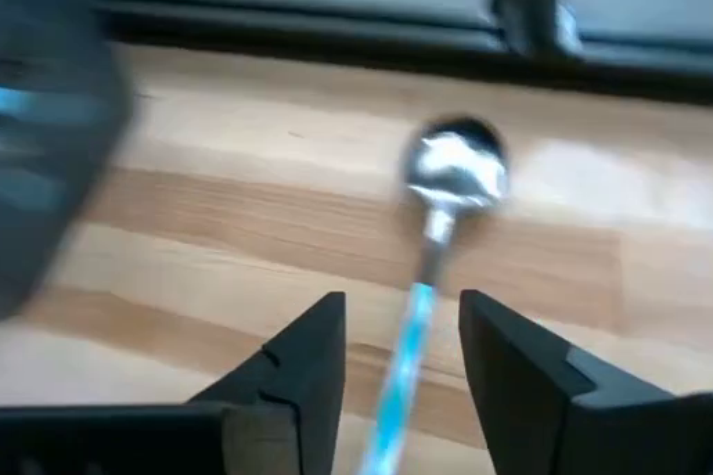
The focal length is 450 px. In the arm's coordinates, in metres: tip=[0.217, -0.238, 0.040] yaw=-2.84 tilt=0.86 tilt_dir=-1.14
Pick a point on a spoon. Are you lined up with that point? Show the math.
Spoon: at (454, 162)
Where the gripper would land if it went straight down: (414, 355)
Offset right in the image ≈ 0.020 m
Offset up in the image ≈ 0.075 m
Image right, in the arm's axes = (cos(yaw), sin(yaw)) = (cos(-2.84), sin(-2.84)) = (-0.955, -0.297)
Image up, in the arm's axes = (-sin(yaw), cos(yaw)) = (0.297, -0.955)
Move = offset right × image right + offset up × image up = 0.020 × (-0.955, -0.297) + 0.075 × (0.297, -0.955) = (0.003, -0.078) m
New position = tip + move = (0.217, -0.238) + (0.003, -0.078) = (0.220, -0.316) m
Distance to move = √(0.003² + (-0.078)²) = 0.078 m
Lined up (within 0.02 m)? 0.078 ≥ 0.02, so no
